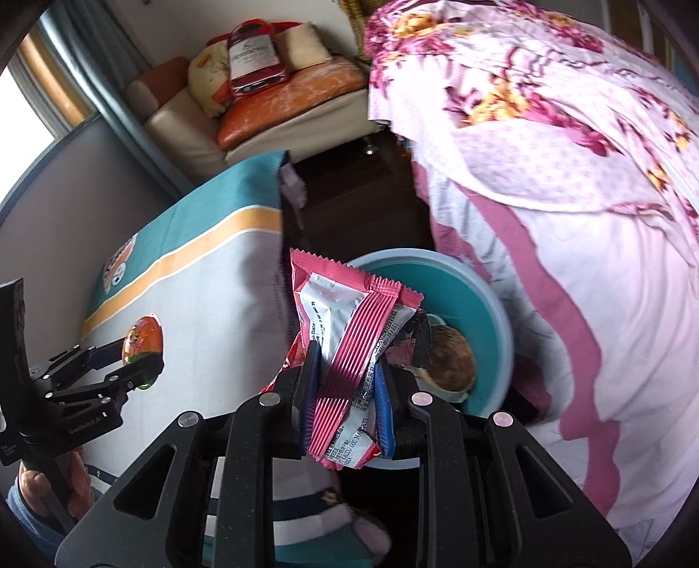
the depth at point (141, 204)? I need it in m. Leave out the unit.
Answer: 0.851
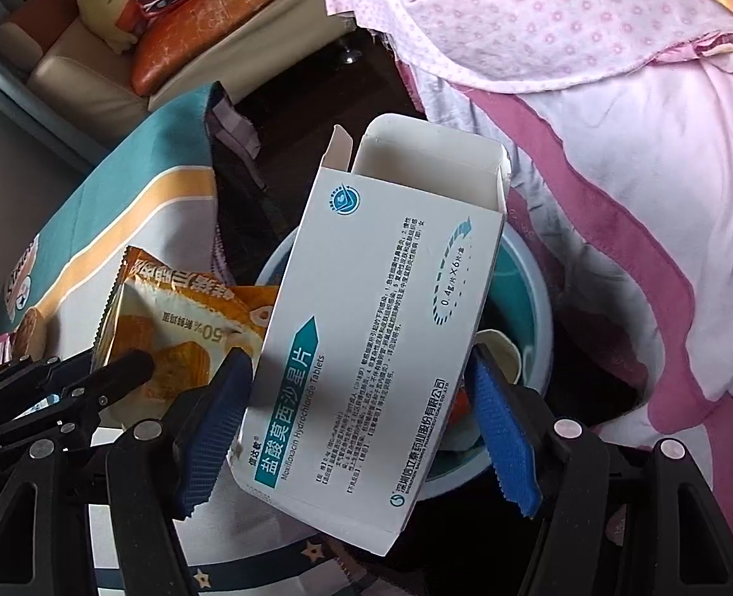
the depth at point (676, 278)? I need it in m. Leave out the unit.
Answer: 0.165
